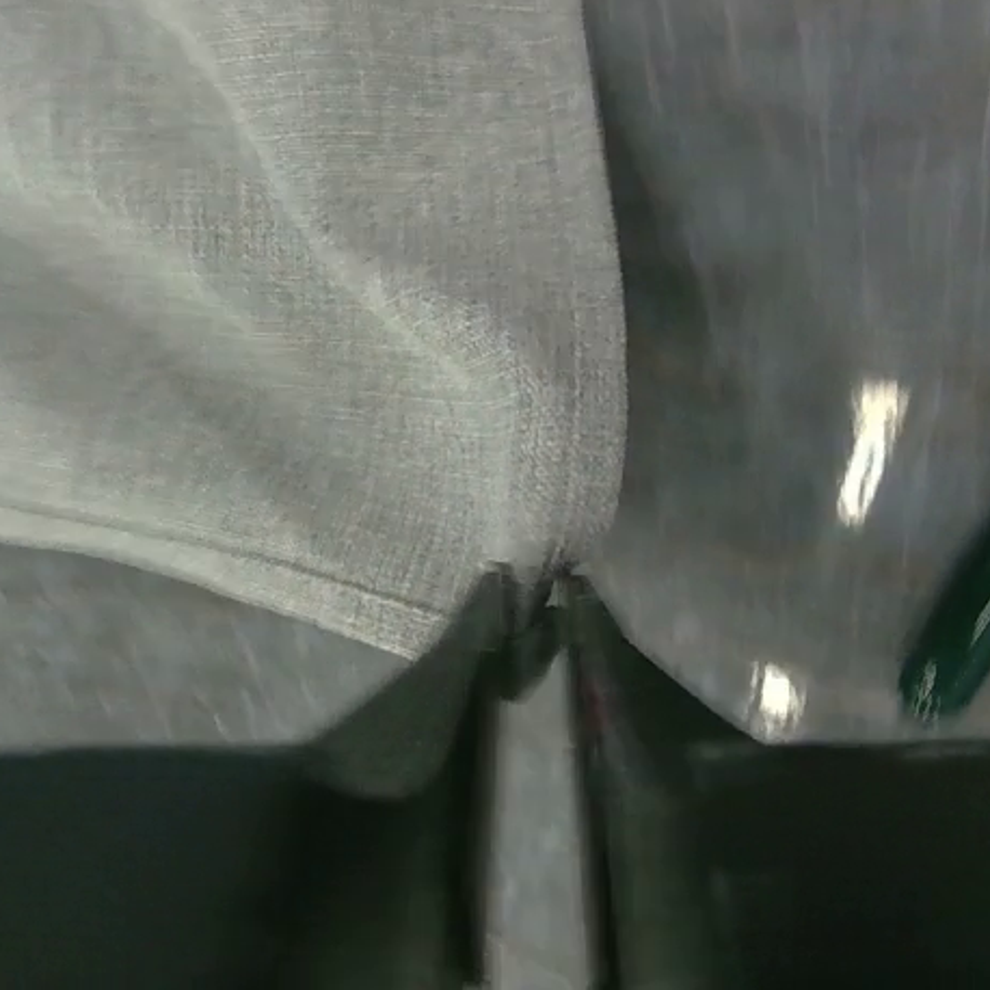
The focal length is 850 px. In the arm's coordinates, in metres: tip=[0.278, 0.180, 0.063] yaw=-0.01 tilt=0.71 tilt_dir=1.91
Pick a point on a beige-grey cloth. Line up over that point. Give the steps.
Beige-grey cloth: pixel (241, 310)
Going straight down, the gripper lands at: (536, 591)
Offset right in the picture ≈ -0.082 m
Offset up in the picture ≈ 0.048 m
Picture right, in the arm's axes = (cos(yaw), sin(yaw)) = (cos(-0.01), sin(-0.01)) = (1.000, -0.010)
Picture up, in the arm's axes = (-sin(yaw), cos(yaw)) = (0.010, 1.000)
Move = offset right * picture right + offset up * picture up = -0.082 * (1.000, -0.010) + 0.048 * (0.010, 1.000) = (-0.082, 0.049) m
Goal = tip + move = (0.278, 0.180) + (-0.082, 0.049) = (0.196, 0.229) m
Distance to move = sqrt((-0.082)^2 + 0.049^2) = 0.096 m
Lined up to begin with (within 0.02 m)? 0.096 >= 0.02, so no
